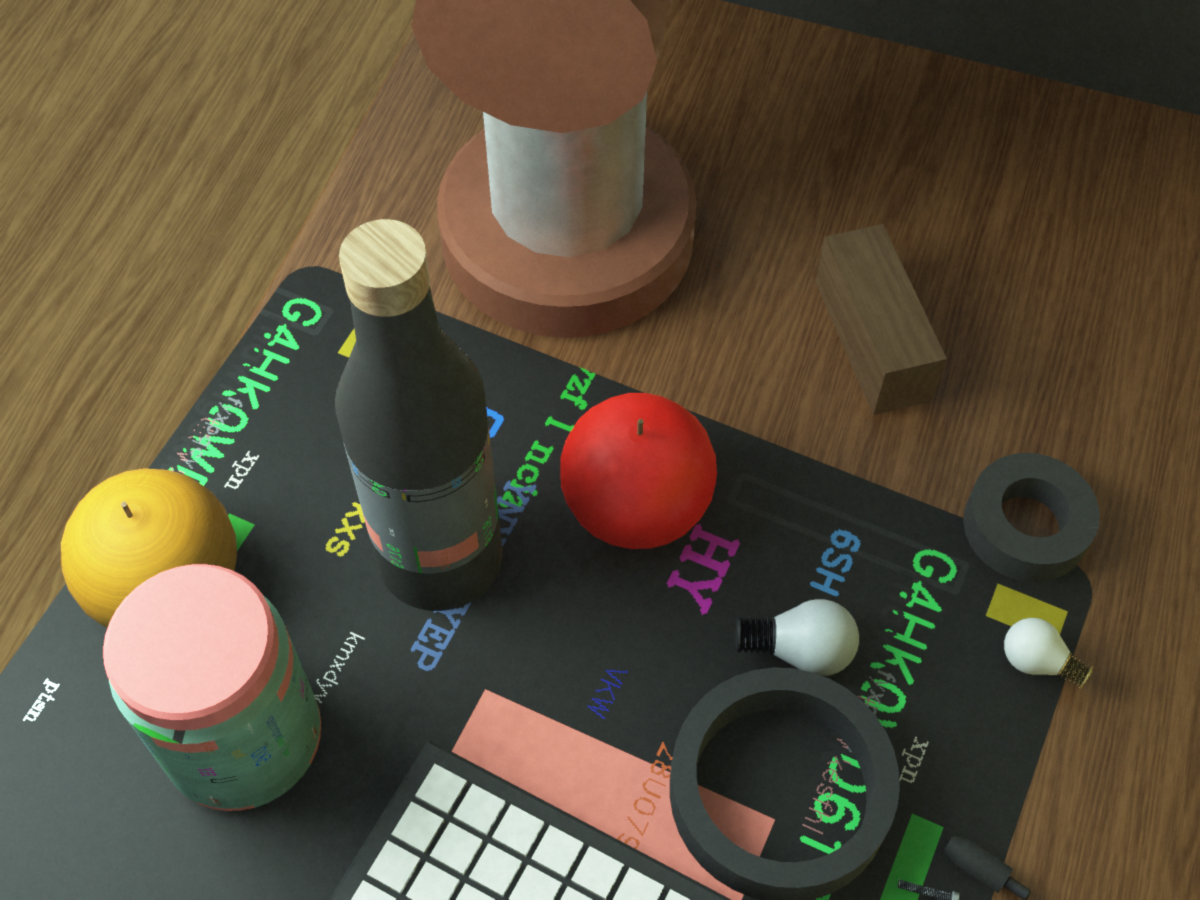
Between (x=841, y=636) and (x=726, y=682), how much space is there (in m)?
0.055

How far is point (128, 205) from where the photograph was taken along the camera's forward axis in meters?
1.864

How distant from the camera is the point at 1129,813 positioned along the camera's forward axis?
67.0cm

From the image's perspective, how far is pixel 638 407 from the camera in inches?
27.51

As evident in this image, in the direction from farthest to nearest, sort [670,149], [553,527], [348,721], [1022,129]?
[1022,129] > [670,149] > [553,527] > [348,721]

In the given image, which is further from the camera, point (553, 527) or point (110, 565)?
point (553, 527)

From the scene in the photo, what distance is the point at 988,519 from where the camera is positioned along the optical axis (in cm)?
72.2

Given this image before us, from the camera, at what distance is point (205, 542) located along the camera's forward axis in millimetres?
672

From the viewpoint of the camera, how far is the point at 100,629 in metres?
0.713

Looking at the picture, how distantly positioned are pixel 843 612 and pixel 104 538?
32.5 cm

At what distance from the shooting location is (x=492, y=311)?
2.606 feet

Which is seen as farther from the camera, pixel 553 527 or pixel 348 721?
pixel 553 527

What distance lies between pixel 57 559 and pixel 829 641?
1158mm

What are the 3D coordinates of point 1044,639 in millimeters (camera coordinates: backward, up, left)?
(-685, -84, -198)

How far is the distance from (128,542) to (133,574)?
0.014 meters

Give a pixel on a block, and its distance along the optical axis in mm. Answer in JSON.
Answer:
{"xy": [879, 319], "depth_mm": 758}

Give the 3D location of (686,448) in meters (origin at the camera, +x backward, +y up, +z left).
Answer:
(-0.692, 0.001, -0.039)

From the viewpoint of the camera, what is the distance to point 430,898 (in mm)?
633
